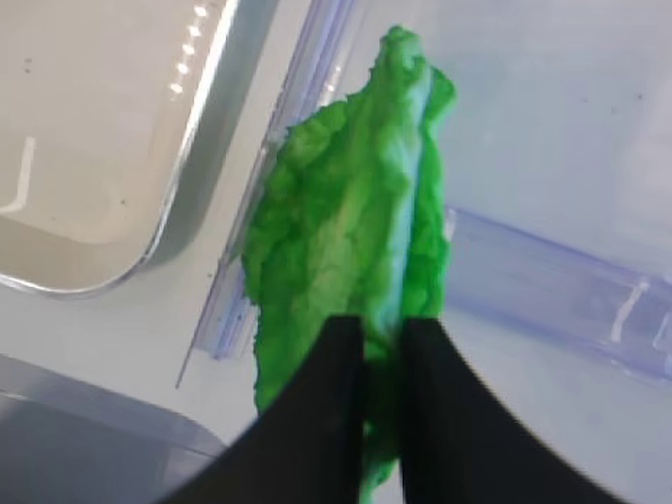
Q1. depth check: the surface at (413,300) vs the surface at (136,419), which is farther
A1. The surface at (136,419).

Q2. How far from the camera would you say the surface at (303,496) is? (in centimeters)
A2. 6.9 cm.

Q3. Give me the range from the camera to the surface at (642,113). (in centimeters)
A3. 22.6 cm.

